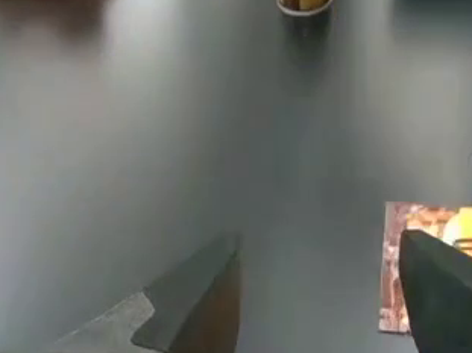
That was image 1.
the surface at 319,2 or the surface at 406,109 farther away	surface at 319,2
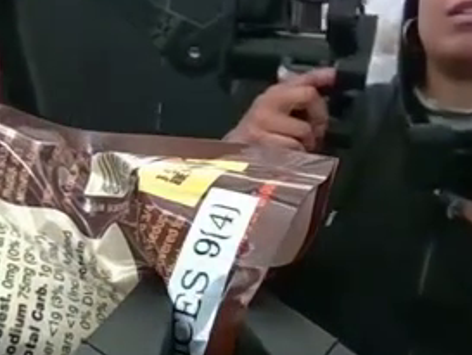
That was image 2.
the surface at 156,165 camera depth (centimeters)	11
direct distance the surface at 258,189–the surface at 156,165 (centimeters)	2
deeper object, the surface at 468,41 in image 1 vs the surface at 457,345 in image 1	surface at 468,41 in image 1
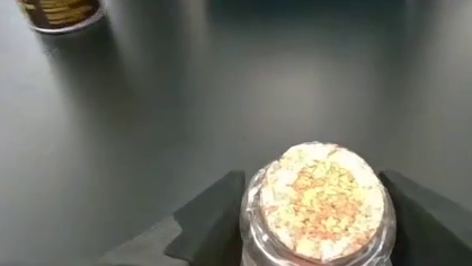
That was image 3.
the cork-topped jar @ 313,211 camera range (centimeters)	8
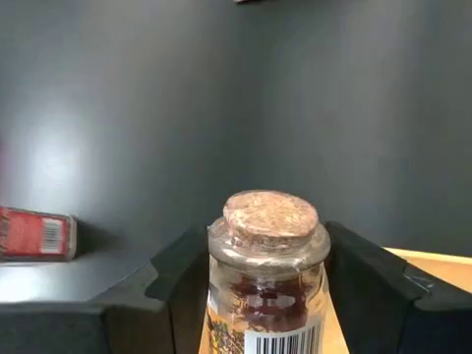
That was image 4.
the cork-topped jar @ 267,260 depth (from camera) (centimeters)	9
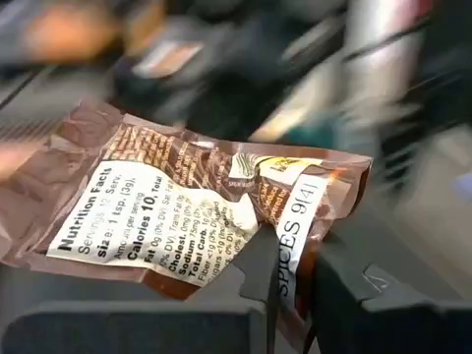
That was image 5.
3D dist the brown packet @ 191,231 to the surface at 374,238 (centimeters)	40
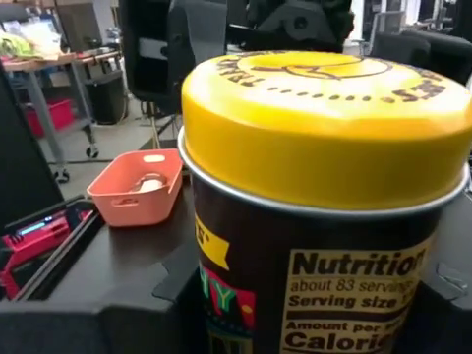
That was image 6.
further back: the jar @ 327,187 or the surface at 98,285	surface at 98,285
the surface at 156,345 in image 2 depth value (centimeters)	7
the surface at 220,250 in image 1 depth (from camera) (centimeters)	9
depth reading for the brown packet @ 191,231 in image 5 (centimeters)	11
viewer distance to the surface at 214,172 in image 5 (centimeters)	13
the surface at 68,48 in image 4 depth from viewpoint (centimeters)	38
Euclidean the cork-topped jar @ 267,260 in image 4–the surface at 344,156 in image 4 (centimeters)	18
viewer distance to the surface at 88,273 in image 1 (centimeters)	31
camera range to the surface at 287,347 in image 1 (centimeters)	26
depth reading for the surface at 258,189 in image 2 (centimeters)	11
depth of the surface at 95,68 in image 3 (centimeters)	22
